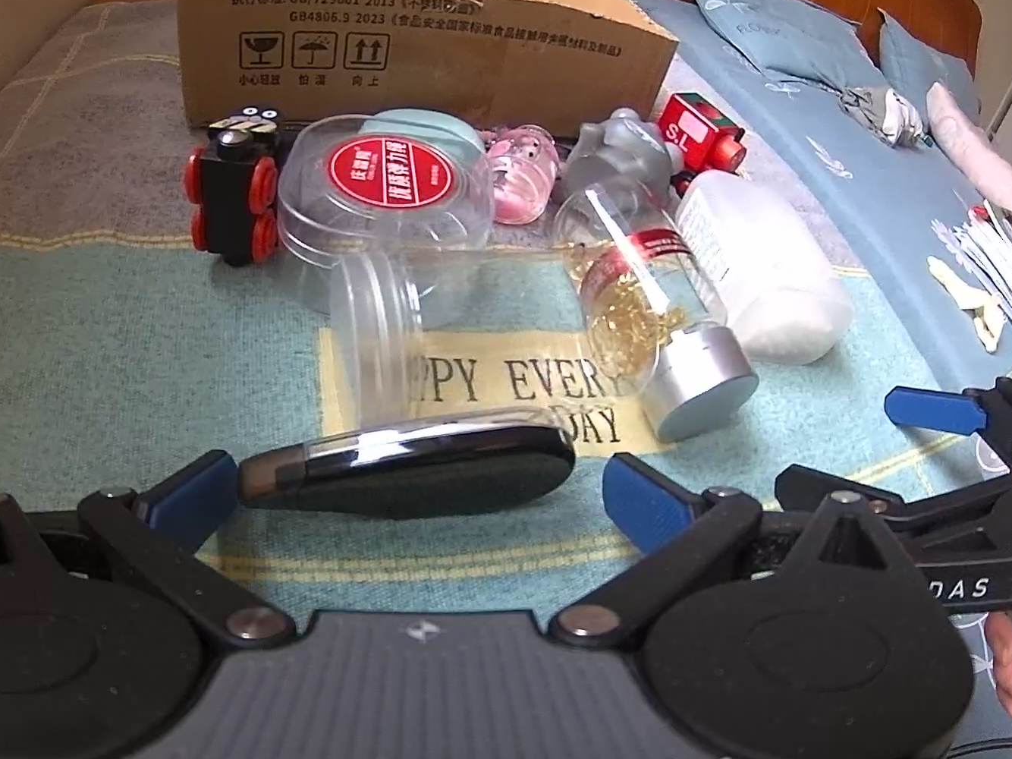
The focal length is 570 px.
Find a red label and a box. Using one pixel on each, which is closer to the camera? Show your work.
Red label: pixel (380, 170), depth ≈ 19.1 cm
Box: pixel (304, 16), depth ≈ 22.1 cm
Comparison: 19.1 < 22.1
Closer to the camera: red label
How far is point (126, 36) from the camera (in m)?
0.316
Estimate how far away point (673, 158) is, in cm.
25.4
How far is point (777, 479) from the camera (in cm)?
17.1
